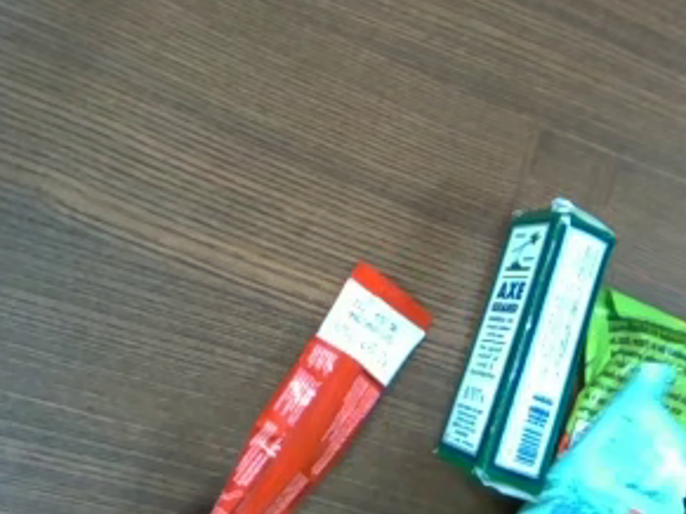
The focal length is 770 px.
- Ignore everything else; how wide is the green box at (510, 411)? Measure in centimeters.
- ~3.6 cm
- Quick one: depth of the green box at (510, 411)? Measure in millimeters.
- ~249 mm
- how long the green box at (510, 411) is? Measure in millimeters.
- ~97 mm
